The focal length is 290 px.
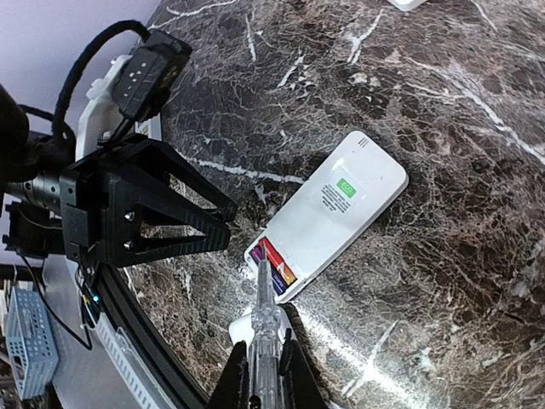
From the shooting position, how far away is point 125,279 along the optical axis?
0.354 m

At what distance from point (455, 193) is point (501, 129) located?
60mm

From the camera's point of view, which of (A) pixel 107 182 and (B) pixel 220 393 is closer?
(B) pixel 220 393

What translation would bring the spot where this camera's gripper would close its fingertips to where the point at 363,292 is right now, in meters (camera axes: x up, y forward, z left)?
(-0.010, 0.099, -0.070)

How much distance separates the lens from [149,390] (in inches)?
11.65

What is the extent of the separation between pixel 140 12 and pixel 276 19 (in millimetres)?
383

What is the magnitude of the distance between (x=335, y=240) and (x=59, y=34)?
60.7 centimetres

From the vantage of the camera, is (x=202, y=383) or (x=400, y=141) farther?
(x=202, y=383)

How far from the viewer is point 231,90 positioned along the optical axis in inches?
11.84

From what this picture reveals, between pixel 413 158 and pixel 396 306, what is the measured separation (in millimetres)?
105

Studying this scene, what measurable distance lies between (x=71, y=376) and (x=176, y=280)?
42.5 cm

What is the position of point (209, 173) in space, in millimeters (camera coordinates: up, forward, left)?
(33, 296, 57)

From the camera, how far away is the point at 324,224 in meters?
0.201

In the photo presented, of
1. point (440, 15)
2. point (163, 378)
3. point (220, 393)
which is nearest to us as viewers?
point (220, 393)

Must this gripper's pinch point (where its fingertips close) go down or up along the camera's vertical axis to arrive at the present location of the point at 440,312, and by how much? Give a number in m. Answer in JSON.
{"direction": "down", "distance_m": 0.019}

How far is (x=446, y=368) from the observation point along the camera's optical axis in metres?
0.149

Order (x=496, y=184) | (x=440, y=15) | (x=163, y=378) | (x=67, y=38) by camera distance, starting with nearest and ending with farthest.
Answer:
(x=496, y=184)
(x=440, y=15)
(x=163, y=378)
(x=67, y=38)

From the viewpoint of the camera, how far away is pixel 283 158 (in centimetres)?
24.9

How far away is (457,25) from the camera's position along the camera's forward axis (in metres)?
0.175

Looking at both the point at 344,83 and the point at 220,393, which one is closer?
the point at 220,393

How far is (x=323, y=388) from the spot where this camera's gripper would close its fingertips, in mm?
142

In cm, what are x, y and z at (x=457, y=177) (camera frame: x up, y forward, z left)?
(1.9, 16.9, -13.2)

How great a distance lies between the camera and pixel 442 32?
0.599ft

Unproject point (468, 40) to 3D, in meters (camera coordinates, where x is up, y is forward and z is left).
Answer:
(0.133, 0.169, -0.165)

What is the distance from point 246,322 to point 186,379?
12.6 cm

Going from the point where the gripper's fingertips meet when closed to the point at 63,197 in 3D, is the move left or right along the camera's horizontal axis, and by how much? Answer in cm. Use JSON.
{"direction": "left", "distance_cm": 11.3}

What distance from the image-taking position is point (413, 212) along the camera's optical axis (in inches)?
7.21
